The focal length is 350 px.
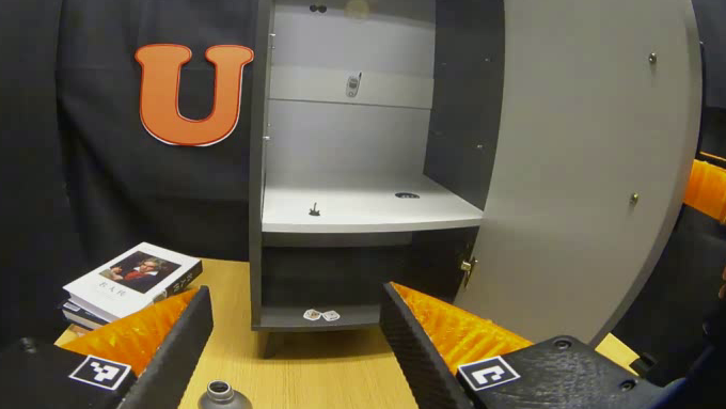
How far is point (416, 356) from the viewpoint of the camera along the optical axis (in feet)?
0.375

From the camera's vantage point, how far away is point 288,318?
497 millimetres

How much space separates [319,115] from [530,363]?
2.040ft

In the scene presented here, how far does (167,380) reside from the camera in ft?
0.282

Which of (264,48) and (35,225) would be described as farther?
(35,225)

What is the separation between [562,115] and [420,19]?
43.1 cm

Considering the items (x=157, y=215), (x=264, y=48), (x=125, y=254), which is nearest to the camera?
(x=264, y=48)

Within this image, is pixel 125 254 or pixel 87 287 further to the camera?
pixel 125 254

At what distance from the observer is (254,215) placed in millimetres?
407

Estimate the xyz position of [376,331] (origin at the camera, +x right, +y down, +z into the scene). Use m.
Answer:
(0.036, 0.297, 0.659)

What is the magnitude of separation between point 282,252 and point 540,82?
57.9cm

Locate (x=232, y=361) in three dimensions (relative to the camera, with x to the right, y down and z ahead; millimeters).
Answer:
(-210, 328, 518)

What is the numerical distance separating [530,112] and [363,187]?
32.6cm

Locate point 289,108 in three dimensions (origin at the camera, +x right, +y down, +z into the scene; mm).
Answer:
(-138, -207, 615)

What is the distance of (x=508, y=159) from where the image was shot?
0.443 m

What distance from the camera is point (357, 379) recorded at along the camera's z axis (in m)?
0.526

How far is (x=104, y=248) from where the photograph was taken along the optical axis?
2.644 ft

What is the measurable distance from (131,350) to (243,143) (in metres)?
0.768

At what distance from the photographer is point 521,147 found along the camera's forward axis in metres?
0.416

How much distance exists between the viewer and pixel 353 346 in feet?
2.000

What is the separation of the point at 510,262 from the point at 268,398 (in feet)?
1.406

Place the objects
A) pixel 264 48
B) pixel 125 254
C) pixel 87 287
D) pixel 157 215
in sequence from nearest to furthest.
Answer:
pixel 264 48, pixel 87 287, pixel 125 254, pixel 157 215

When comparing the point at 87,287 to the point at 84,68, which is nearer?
the point at 87,287
